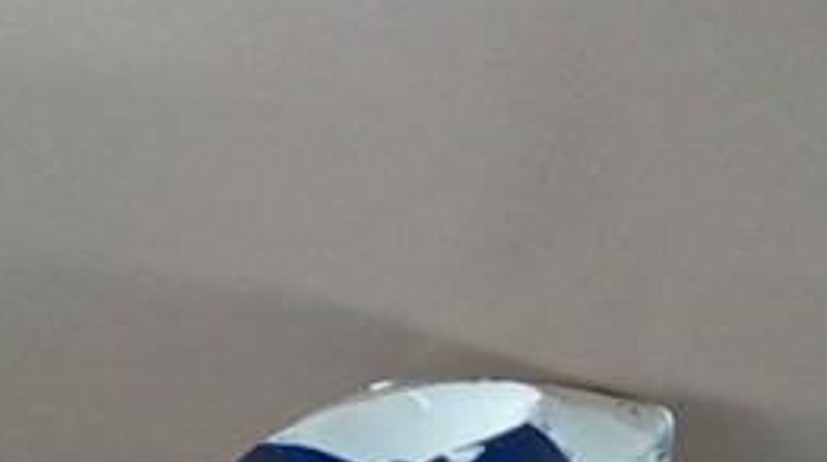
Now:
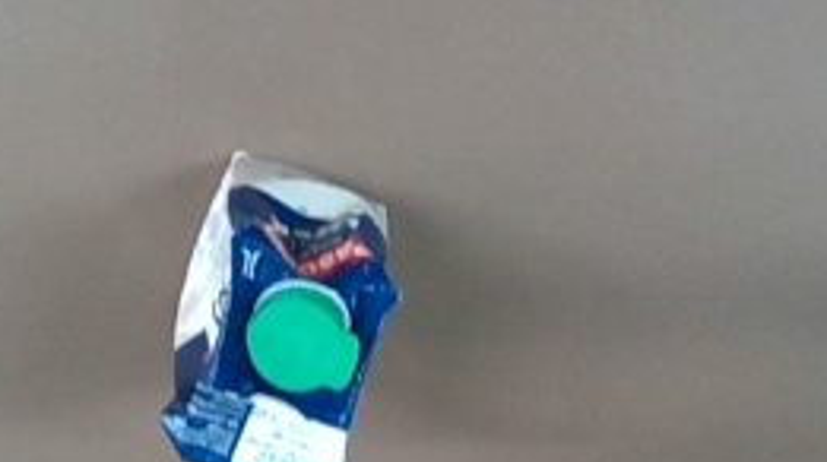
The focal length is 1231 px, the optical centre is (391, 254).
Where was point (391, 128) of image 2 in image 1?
out of view
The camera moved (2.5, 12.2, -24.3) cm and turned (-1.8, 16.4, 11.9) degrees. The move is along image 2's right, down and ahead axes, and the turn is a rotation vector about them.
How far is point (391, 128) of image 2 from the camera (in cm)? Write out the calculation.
Same point in image 1: out of view, so can't triangulate
Estimated depth ≈ 56.6 cm
